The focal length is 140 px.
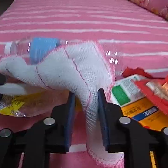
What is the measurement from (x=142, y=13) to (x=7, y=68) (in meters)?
0.73

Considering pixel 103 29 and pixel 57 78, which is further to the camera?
pixel 103 29

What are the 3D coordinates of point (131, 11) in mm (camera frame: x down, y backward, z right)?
(-370, -651, 252)

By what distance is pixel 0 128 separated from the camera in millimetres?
171

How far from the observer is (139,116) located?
0.17 metres

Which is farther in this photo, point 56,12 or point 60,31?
point 56,12

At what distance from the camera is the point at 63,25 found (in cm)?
42.3

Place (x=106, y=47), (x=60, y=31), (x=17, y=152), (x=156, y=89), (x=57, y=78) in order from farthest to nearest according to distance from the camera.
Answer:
(x=60, y=31) > (x=106, y=47) > (x=156, y=89) > (x=57, y=78) > (x=17, y=152)

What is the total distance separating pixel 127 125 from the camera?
0.08m

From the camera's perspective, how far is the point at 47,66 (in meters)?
0.14

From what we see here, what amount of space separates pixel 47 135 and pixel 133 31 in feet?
1.53

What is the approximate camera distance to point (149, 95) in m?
0.15

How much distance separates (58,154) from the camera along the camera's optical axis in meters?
0.16

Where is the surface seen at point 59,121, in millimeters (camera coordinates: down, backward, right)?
(23, -85, -15)

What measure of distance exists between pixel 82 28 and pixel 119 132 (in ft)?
1.28

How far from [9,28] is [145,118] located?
43.0 cm

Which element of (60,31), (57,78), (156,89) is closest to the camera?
(57,78)

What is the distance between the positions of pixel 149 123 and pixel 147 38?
0.36 metres

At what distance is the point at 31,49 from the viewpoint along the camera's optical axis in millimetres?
223

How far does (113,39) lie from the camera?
387 millimetres

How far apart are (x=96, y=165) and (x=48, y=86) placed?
4.39 inches

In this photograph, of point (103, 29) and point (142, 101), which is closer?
point (142, 101)

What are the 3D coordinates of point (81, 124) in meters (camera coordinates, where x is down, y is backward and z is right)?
(0.057, -0.197, -0.003)
